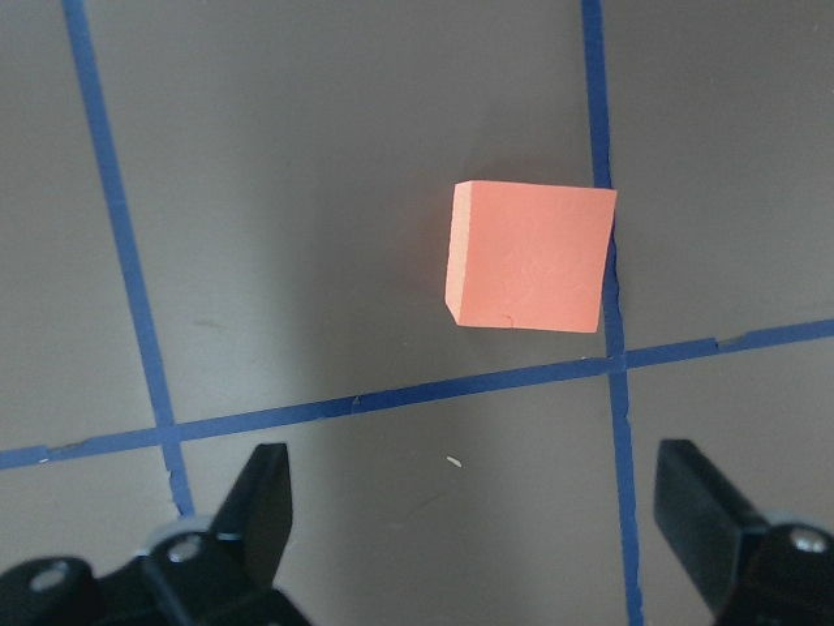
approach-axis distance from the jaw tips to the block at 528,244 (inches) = 4.3
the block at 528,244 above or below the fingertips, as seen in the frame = above
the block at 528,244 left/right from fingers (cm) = 2.8 to the right
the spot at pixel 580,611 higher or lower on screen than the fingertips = lower
